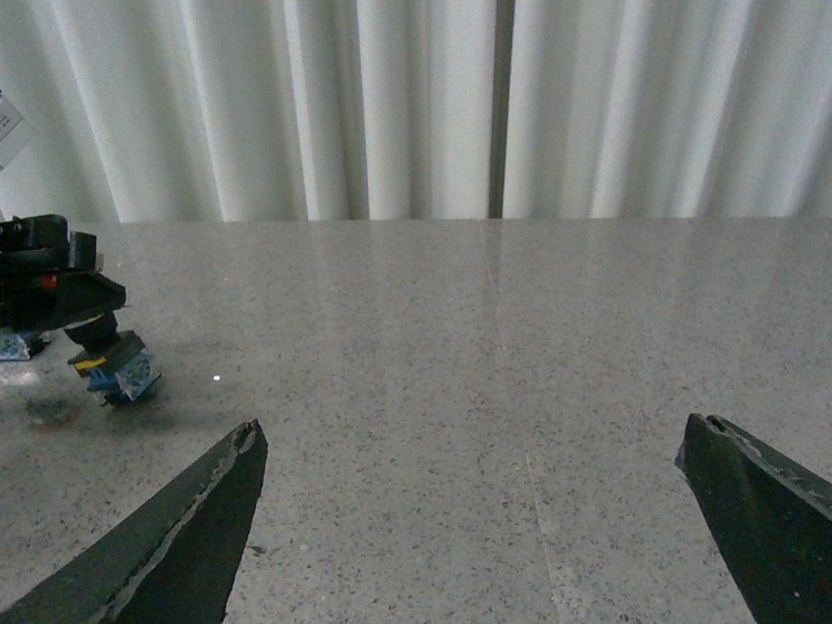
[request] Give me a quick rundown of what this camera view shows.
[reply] A speckled grey surface fills most of the view, with a pale pleated curtain behind it. Two dark gripper fingers poke in from the bottom corners. At the left edge there's a black mechanical device, partly cut off, with a blue and yellow patch near its lower end.
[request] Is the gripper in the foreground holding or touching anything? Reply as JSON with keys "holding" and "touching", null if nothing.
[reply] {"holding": null, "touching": null}
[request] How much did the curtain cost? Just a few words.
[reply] Can't tell from a photo.
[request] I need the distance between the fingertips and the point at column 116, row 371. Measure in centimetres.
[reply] It's 29.7 cm.
